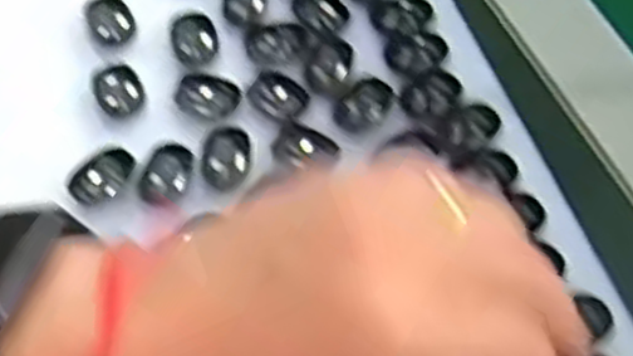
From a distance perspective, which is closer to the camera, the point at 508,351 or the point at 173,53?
the point at 508,351

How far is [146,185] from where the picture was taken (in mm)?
372

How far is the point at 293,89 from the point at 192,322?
0.599 feet

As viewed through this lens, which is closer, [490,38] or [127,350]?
[127,350]

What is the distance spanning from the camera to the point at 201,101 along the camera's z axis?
39.7cm

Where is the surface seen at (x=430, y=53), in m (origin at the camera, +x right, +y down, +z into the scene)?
(0.048, -0.053, 0.416)

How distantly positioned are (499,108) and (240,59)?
109 mm

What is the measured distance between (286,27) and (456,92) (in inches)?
3.04

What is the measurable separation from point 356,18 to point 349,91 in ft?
0.126

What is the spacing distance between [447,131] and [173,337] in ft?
0.632

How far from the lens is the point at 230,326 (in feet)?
0.772

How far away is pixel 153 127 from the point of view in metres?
0.386

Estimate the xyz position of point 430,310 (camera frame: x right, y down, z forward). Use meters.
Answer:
(0.027, 0.032, 0.237)

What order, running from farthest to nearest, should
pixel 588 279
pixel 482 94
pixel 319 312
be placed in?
pixel 482 94, pixel 588 279, pixel 319 312

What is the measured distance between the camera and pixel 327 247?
23.6cm

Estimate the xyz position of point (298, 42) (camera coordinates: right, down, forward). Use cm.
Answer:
(-0.8, -5.8, 41.5)

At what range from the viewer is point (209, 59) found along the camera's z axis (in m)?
0.409

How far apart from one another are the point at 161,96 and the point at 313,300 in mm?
183

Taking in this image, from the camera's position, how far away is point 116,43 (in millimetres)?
408

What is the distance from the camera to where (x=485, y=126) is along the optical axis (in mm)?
401

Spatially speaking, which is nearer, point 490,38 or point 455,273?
point 455,273

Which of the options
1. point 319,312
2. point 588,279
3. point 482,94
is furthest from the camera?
point 482,94

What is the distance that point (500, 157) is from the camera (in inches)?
15.45
